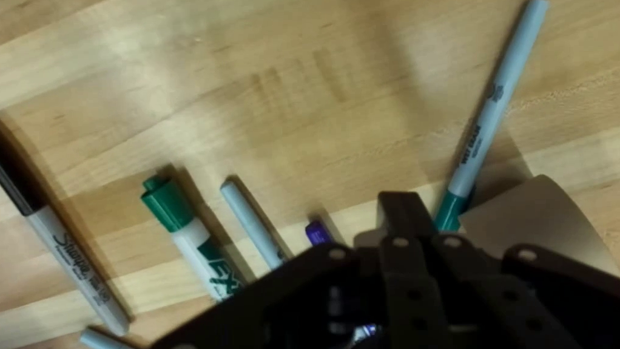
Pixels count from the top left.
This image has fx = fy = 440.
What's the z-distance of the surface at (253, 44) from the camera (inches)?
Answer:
8.2 in.
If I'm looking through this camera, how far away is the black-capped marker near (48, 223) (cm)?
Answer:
23.7 cm.
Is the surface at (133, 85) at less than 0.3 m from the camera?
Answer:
Yes.
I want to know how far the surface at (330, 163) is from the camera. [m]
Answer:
0.224 m.
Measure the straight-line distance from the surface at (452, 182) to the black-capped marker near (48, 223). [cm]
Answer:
20.8 cm.
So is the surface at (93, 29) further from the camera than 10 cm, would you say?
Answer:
Yes.
